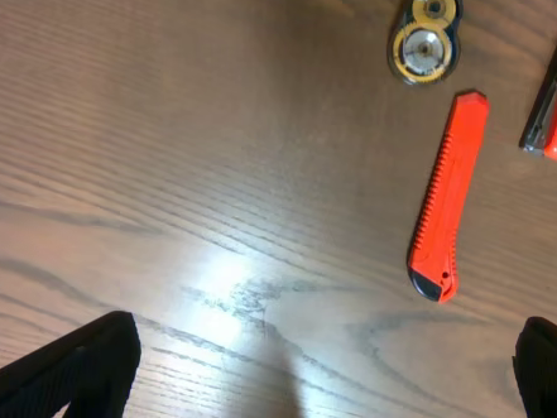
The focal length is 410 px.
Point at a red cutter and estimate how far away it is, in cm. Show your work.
Location: (432, 255)
Edges: (429, 298), (464, 95)
Size in pixels = √((464 − 429)² + (298 − 95)²) = 206 px
Actual size ≈ 14.4 cm
Depth = focal length × actual size ÷ size in pixels = 410 × 14.4 ÷ 206 = 28.7 cm
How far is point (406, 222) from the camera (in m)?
0.297
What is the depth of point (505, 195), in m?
0.299
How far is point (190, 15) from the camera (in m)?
0.270
